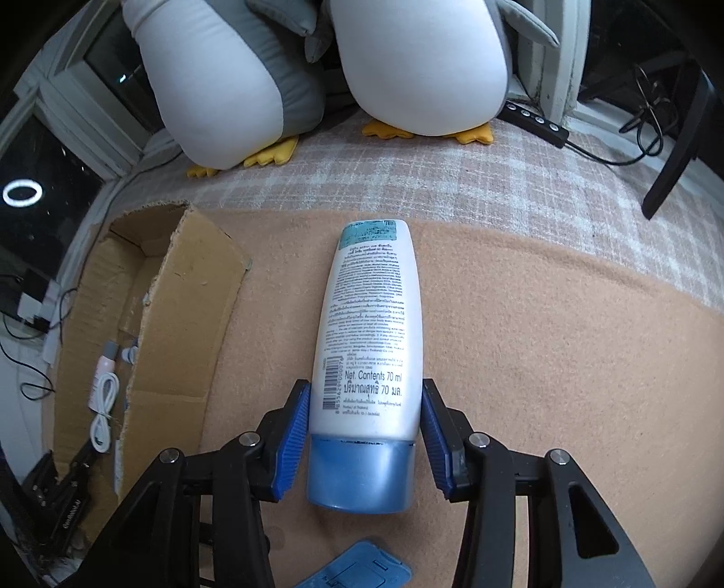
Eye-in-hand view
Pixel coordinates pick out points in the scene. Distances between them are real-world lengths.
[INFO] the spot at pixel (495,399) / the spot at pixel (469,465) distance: 5.9 centimetres
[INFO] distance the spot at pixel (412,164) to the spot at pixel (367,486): 19.6 centimetres
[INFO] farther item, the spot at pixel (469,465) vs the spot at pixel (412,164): the spot at pixel (412,164)
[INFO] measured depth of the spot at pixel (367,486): 8.3 centimetres
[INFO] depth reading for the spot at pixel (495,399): 11.8 centimetres
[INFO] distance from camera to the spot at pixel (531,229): 14.2 centimetres
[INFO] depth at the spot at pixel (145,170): 34.2 centimetres
